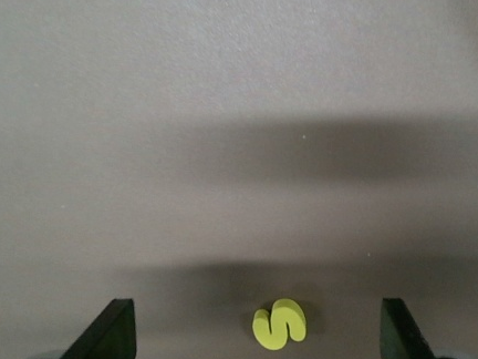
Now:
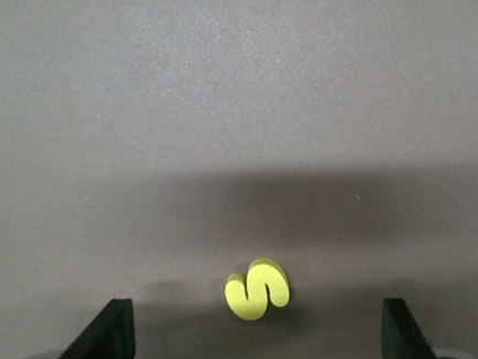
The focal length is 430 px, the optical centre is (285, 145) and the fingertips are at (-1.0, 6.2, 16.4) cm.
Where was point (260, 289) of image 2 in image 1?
[282, 326]
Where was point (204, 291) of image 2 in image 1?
[234, 322]
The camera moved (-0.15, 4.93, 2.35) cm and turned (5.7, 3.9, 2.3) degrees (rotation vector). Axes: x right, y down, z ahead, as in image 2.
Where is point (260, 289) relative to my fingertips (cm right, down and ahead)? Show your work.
In image 1: (282, 326)
Lens distortion: small
Without the rotation = (282, 326) rotated by (-5.7, -3.9, -2.3) degrees = (260, 380)
Disparity in y = 380 − 289 = 91 px
Pixels from centre = 380 − 145 = 235 px
Depth = (focal length × move down − pixels from centre × move ahead) ÷ disparity = (430 × 4.93 − 235 × 2.35) ÷ 91 = (2119.9 − 552.25) ÷ 91 = 1567.65 ÷ 91 = 17.2 cm
Right of the camera = (x − centre x) × depth ÷ focal length = (260 − 285) × 17.2 ÷ 430 = -1.0 cm
Down from the camera = (y − centre y) × depth ÷ focal length = (289 − 145) × 17.2 ÷ 430 = 5.8 cm
From the fingertips = (right, down, depth) − fingertips = (-1.0, 5.8, 17.2) − (-1.0, 6.2, 16.4) = (0.0, -0.4, 0.8) cm
Between the fingers? maybe
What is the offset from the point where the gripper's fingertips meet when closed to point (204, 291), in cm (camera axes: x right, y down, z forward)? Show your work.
In image 1: (234, 322)
Lens distortion: small
Without the rotation = (234, 322) rotated by (-5.7, -3.9, -2.3) degrees = (209, 379)
Disparity in y = 379 − 291 = 88 px
Pixels from centre = 379 − 145 = 234 px
Depth = (focal length × move down − pixels from centre × move ahead) ÷ disparity = (430 × 4.93 − 234 × 2.35) ÷ 88 = (2119.9 − 549.9) ÷ 88 = 1570 ÷ 88 = 17.8 cm
Right of the camera = (x − centre x) × depth ÷ focal length = (204 − 285) × 17.8 ÷ 430 = -3.4 cm
Down from the camera = (y − centre y) × depth ÷ focal length = (291 − 145) × 17.8 ÷ 430 = 6.0 cm
From the fingertips = (right, down, depth) − fingertips = (-3.4, 6.0, 17.8) − (-1.0, 6.2, 16.4) = (-2.4, -0.2, 1.4) cm
Between the fingers? maybe
